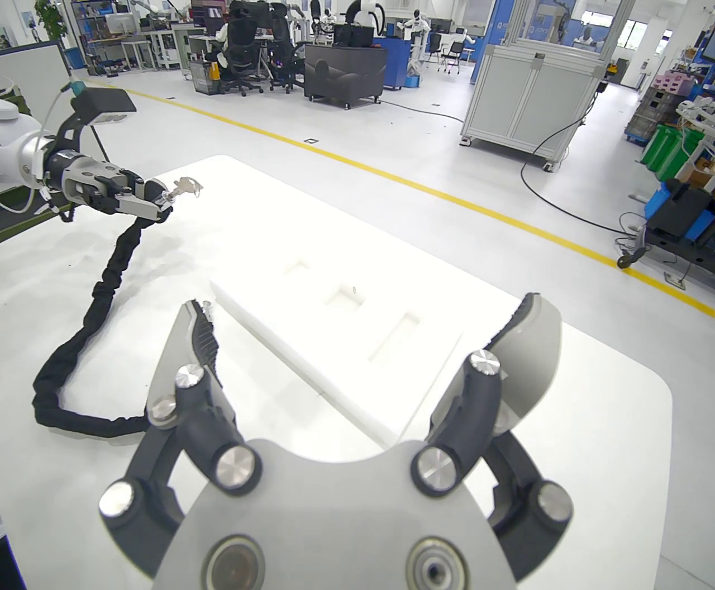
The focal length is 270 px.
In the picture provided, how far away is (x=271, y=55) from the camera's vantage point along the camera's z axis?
3.582m

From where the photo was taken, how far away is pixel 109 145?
2358 millimetres

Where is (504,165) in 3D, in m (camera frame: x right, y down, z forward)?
(1.475, -1.103, 2.362)

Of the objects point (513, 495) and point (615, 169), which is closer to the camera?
point (513, 495)

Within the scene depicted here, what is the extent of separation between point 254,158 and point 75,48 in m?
4.944

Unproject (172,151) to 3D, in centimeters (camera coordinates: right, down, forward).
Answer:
(-150.7, -118.1, 229.2)

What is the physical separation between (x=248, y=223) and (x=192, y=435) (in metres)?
0.485

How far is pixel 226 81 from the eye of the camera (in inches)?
144.94

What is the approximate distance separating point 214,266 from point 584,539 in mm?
546

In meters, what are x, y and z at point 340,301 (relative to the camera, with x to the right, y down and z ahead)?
(-0.007, 0.022, 0.347)

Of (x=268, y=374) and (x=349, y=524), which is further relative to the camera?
(x=268, y=374)

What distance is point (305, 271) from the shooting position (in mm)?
382

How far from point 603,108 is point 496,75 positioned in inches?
174.76

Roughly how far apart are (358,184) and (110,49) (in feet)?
18.383

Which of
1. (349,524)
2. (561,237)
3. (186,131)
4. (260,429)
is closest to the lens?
(349,524)

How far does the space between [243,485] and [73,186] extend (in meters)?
0.446

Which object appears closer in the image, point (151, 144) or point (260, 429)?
point (260, 429)

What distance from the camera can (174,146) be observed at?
7.739ft

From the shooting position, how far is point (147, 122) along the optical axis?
280.3 centimetres

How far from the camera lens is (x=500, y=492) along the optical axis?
0.075 meters

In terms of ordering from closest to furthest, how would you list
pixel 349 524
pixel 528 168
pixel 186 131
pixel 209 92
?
pixel 349 524 → pixel 528 168 → pixel 186 131 → pixel 209 92

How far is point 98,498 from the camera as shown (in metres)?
0.225

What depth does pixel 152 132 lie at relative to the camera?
2.595 metres
